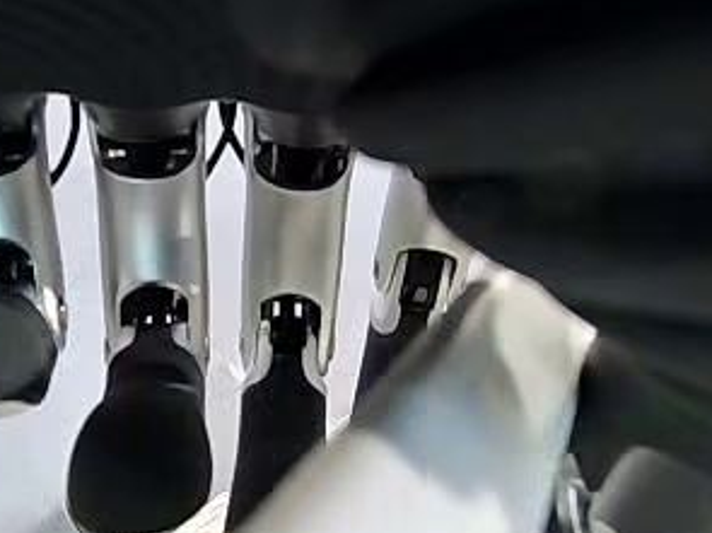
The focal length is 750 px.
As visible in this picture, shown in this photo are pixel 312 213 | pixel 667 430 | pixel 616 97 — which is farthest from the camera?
pixel 312 213

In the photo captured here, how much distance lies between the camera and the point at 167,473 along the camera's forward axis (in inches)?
4.60

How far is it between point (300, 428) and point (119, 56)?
0.075 metres

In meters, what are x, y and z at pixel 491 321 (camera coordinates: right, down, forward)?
(0.020, 0.008, 0.114)

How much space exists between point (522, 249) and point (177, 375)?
0.077m

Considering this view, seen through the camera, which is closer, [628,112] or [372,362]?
[628,112]

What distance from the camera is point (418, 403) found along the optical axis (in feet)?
0.321

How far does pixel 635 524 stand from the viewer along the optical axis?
4.21 inches

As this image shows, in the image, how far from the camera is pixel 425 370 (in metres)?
0.104

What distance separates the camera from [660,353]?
8.2cm

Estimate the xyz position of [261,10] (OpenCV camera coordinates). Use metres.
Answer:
(-0.009, -0.023, 0.068)

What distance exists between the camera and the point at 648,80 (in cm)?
5.8

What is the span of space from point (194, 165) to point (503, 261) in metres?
0.070

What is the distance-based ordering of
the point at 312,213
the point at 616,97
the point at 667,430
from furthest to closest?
the point at 312,213 > the point at 667,430 > the point at 616,97

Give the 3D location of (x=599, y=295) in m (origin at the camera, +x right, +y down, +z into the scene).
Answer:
(0.024, 0.003, 0.077)

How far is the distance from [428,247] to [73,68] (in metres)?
0.084

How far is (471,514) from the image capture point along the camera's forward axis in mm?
89

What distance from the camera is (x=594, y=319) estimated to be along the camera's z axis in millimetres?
83

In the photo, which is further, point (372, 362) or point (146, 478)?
point (372, 362)

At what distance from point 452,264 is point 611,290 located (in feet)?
0.237

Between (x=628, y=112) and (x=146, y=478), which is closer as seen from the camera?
(x=628, y=112)

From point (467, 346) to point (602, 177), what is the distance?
0.148ft

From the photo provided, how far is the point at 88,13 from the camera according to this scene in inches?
2.81
